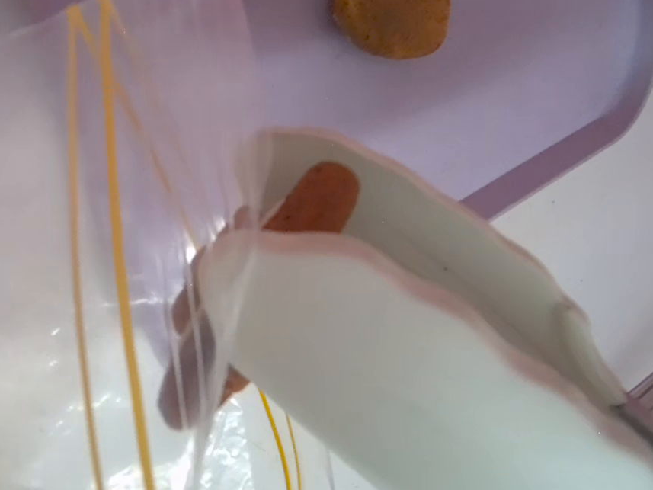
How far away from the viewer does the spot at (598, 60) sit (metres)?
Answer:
The camera is 0.33 metres from the spot at (598, 60).
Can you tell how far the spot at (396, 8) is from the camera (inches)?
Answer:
8 inches, roughly.
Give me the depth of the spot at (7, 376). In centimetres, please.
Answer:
It's roughly 14 centimetres from the lens.
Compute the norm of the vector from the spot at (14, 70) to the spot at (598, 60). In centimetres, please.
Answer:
approx 30 centimetres
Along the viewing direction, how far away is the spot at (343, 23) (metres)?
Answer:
Depth: 0.20 metres.
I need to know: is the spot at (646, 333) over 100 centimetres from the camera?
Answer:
Nope
